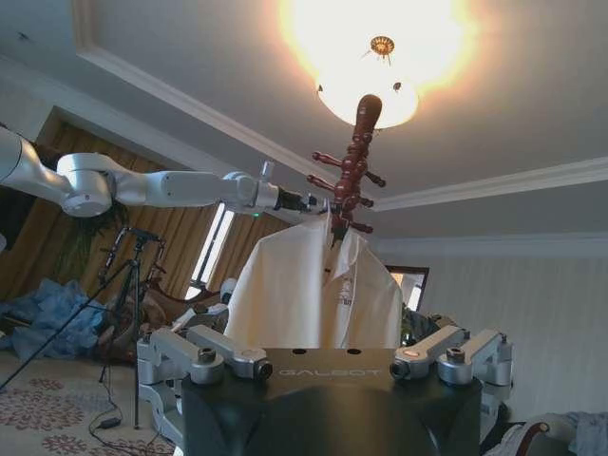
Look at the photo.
Depth reading at the spot at column 209, row 180 in centimetres? Roughly is fine. Digits only.

90

Please identify which of the spot at column 591, row 363 and the spot at column 370, row 79 is nearest the camera.

spot at column 370, row 79

Now determine: the spot at column 517, row 288 or the spot at column 502, row 154, which is farther from the camera?

spot at column 517, row 288

How far is the spot at column 387, row 150 from me, looking through this camera in centimetres? Roughly is fine. Digits only.

331

Estimate the true distance between the spot at column 310, row 202 and the spot at column 502, row 154. Report lengths in centimetres. Roughly is fine. Digits only.

239

Work out how far the spot at column 310, row 202 is from the camera's viewpoint. Report lengths in centimetres. Roughly is fine. Digits only.

102

